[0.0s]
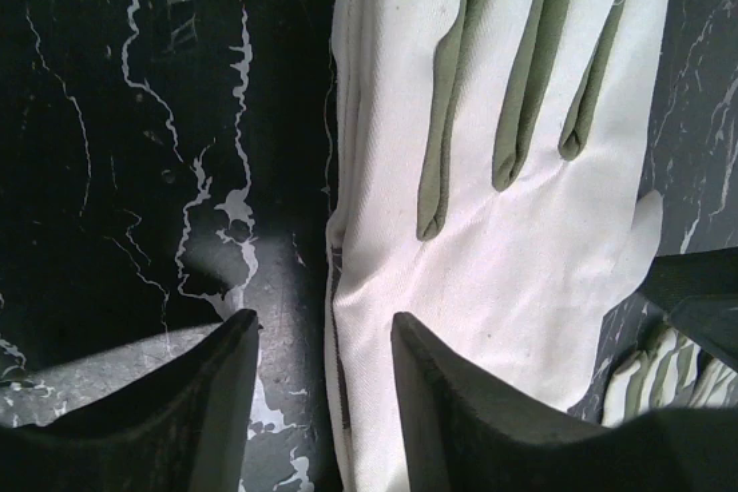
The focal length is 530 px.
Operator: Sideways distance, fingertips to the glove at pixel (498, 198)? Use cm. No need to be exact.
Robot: Right by 6 cm.
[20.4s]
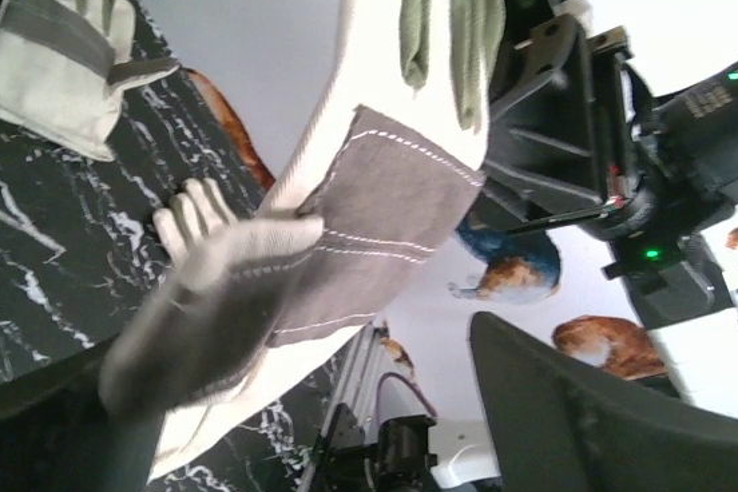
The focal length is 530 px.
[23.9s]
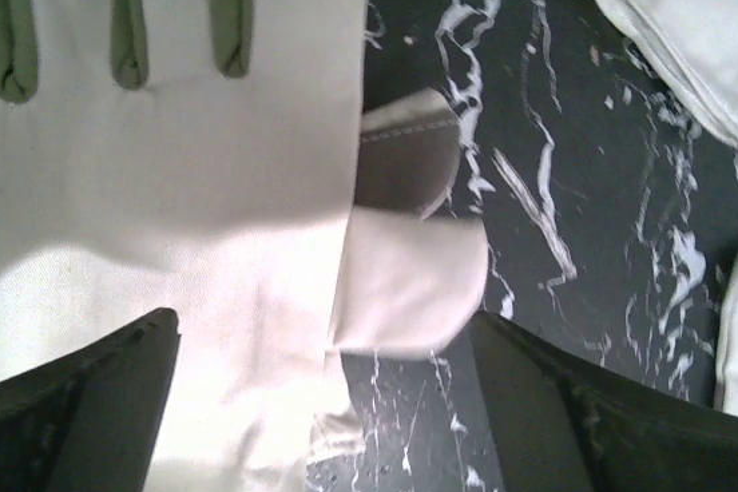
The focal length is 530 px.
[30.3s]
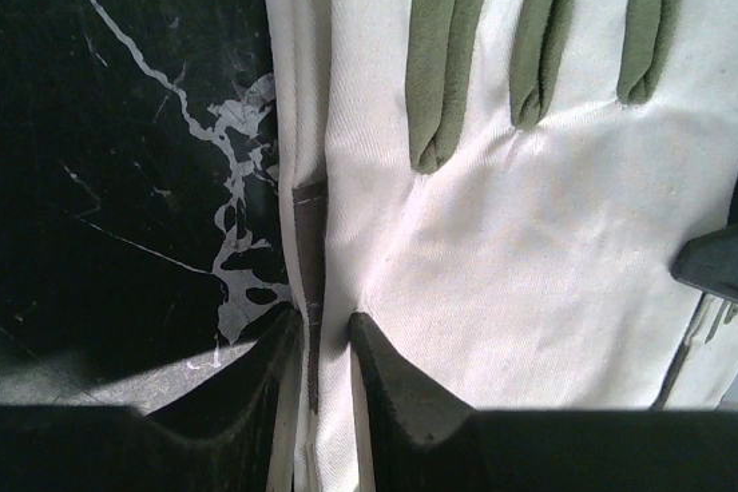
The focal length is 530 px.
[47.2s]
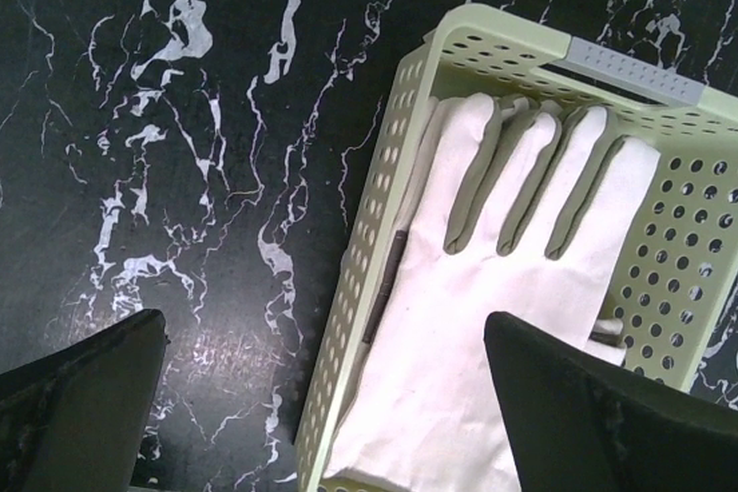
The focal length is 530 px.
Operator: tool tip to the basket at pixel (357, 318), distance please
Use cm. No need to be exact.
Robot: 11 cm.
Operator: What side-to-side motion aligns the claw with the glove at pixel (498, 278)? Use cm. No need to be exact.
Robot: Right by 10 cm.
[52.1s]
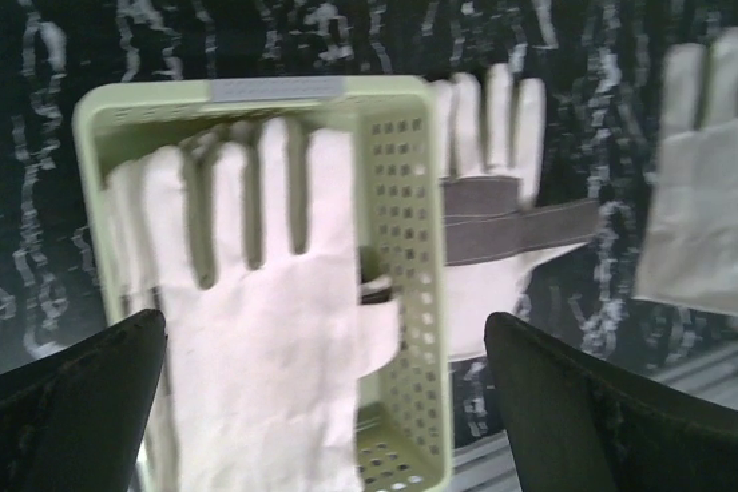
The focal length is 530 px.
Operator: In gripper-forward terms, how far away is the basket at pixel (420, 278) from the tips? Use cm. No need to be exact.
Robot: 14 cm.
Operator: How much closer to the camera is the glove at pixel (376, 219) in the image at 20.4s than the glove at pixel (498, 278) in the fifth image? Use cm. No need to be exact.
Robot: 16 cm.
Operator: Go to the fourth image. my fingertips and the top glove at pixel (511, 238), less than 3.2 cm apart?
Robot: Nope.
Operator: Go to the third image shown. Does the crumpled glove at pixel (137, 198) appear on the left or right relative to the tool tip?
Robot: Left.
